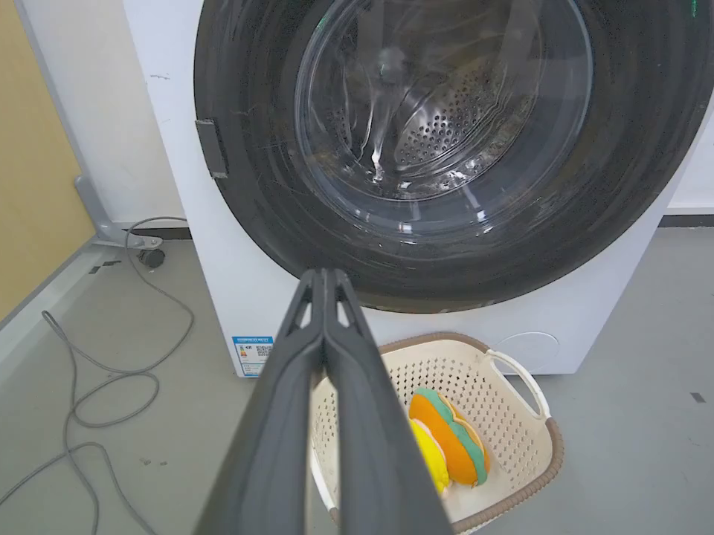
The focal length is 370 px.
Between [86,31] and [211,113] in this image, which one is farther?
[86,31]

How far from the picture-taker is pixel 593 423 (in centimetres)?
63.1

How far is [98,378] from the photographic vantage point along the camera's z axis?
71.5cm

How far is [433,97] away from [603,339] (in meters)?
0.65

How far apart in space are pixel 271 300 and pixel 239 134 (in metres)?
0.26

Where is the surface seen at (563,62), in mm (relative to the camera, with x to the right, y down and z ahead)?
(212, -212, 375)

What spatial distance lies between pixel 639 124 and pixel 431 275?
0.27 m

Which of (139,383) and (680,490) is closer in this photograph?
(680,490)

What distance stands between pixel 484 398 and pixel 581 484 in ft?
0.61

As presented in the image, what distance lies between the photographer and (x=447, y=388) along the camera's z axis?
24.25 inches

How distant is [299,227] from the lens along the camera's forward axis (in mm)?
444

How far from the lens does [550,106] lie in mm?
410

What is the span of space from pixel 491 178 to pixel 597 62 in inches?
6.36

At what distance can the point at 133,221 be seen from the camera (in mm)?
1072

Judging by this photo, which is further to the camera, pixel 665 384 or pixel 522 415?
pixel 665 384

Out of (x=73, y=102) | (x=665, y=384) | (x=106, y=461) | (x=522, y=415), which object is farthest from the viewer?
(x=73, y=102)

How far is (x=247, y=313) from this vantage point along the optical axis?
56.8 centimetres

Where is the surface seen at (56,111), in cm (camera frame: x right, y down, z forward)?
(-75.7, -39.5, 83.6)

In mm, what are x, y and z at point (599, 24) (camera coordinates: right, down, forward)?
(219, -220, 326)

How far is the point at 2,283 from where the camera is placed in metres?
0.73

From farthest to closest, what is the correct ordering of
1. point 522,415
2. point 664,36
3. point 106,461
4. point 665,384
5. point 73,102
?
1. point 73,102
2. point 665,384
3. point 106,461
4. point 522,415
5. point 664,36

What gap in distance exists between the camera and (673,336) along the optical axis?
77.8 centimetres

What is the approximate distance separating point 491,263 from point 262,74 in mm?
342
